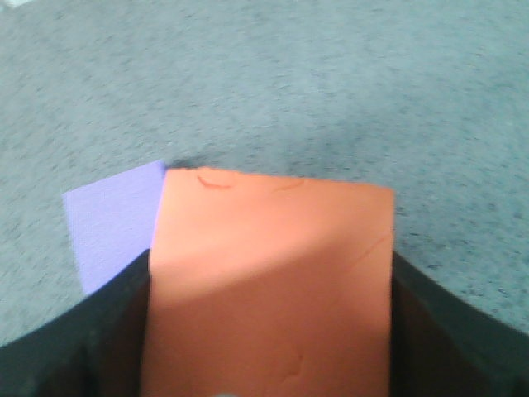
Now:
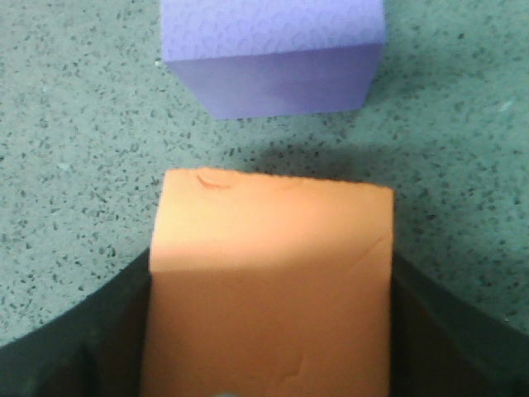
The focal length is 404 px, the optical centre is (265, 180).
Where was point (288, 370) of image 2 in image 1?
moved
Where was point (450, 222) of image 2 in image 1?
hidden
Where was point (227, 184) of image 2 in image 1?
moved
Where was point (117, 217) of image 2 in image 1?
hidden
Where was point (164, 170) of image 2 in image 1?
hidden
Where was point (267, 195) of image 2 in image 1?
moved
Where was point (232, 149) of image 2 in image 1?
hidden
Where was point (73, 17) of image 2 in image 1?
[30, 254]
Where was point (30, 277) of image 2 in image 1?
out of view
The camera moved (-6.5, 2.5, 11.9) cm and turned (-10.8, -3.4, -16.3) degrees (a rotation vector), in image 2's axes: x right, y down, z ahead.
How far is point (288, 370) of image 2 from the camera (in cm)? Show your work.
In image 1: it moved, so can't triangulate
Estimated depth ≈ 9.0 cm
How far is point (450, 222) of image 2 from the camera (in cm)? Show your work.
In image 1: hidden, so can't triangulate
Estimated depth ≈ 15.4 cm
